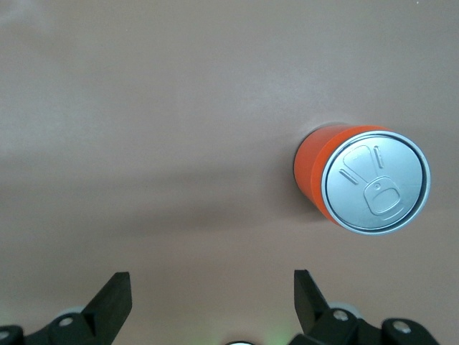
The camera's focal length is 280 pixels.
Prompt: how far forward along the tool axis is the can relative to the finger tips
Answer in cm. Just the number.
Response: 27.3

Prompt: how much do i slide the jaws over and up or down so they're lined up on the can
Answer in cm.
Response: 22.2 right, 2.5 up

